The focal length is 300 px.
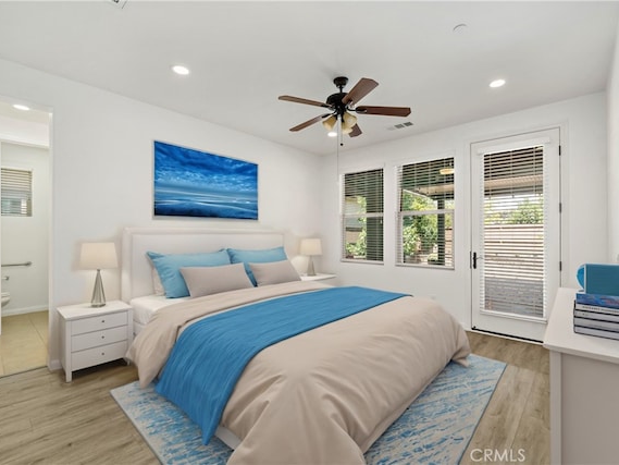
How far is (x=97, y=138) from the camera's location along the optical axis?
123 inches

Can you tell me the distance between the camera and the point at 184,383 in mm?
1979

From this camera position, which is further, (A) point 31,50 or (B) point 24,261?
(B) point 24,261

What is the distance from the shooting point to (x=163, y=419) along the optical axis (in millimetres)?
2051

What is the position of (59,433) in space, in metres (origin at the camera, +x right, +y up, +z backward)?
(-1.54, -1.25, -1.96)

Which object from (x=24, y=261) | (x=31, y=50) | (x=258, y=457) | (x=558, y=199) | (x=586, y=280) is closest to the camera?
(x=258, y=457)

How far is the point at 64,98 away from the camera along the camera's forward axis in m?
2.93

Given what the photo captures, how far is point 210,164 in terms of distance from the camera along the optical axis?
3.96m

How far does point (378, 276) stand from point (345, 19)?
3.54 metres

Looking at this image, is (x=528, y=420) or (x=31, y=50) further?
(x=31, y=50)

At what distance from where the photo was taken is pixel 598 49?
224cm

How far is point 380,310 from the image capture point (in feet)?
7.98

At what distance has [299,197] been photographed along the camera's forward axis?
514cm

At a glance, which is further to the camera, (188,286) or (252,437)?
(188,286)

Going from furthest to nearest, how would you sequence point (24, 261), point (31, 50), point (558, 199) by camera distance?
point (24, 261) → point (558, 199) → point (31, 50)

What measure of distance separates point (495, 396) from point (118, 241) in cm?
373

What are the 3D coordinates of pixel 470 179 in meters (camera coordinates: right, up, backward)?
(2.05, 0.67, -3.76)

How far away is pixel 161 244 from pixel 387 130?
10.4 ft

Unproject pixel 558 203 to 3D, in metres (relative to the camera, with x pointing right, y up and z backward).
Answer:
(2.71, 0.32, -3.17)

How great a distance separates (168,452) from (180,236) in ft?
7.56

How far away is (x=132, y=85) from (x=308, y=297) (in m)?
2.67

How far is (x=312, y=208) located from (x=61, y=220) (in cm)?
341

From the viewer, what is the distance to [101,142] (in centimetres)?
315
